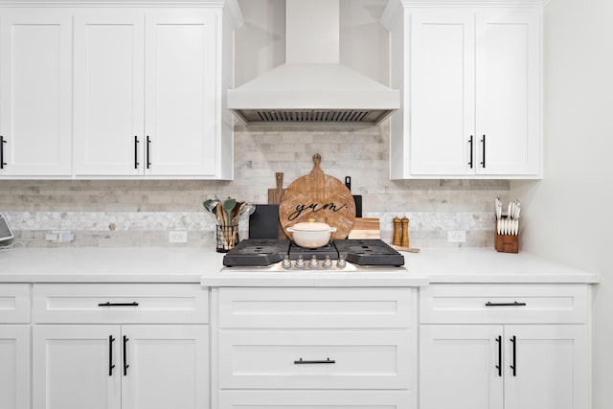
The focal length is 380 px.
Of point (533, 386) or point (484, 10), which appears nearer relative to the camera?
point (533, 386)

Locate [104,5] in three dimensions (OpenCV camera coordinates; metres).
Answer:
(-1.10, -1.09, 2.08)

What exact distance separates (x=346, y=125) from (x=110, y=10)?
148 cm

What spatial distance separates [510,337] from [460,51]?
1.50 meters

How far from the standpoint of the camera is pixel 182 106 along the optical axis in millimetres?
2096

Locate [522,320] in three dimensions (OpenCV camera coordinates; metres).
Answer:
(1.00, 0.53, 1.76)

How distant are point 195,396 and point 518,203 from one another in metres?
2.06

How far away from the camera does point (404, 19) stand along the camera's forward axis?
212 cm

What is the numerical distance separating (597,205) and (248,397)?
181cm

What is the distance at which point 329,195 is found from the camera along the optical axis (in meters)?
2.43

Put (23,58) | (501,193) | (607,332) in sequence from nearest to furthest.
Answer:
1. (607,332)
2. (23,58)
3. (501,193)

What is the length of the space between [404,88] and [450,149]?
0.43 m

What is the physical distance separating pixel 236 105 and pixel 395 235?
1265 millimetres

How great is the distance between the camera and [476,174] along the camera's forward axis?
2131 millimetres

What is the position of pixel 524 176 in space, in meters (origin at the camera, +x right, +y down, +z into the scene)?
(1.22, -0.16, 2.14)

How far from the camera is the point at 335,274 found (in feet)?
5.79

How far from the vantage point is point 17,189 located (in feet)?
8.02

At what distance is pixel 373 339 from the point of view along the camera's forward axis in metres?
1.73

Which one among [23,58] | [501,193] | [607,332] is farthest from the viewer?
[501,193]

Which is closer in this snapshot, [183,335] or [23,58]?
[183,335]

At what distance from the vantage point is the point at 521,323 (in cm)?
176

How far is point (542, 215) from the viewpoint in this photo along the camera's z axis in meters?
2.15
